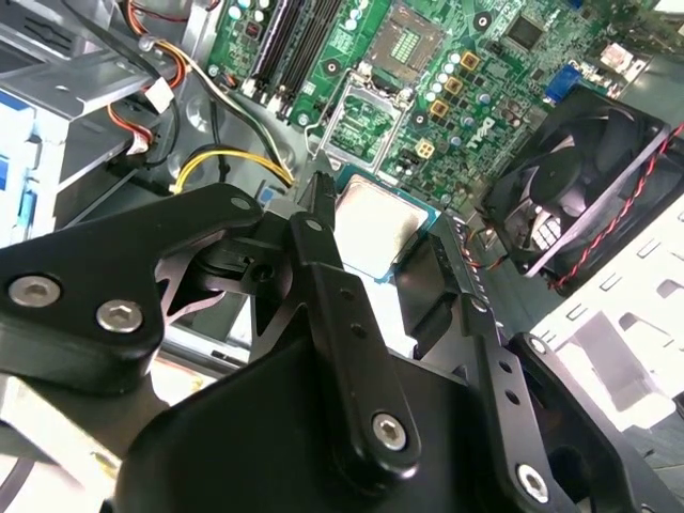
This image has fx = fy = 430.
1. How far into the scene is point (17,40), counting from the camera? I need it in millimeters.
~210 mm
2. Please tell me the depth of point (508,306) as seen from the camera. I need it in millimeters.
~263 mm
3. How far away from the viewer does point (487,381) sit? I need it in millimeters.
~89 mm
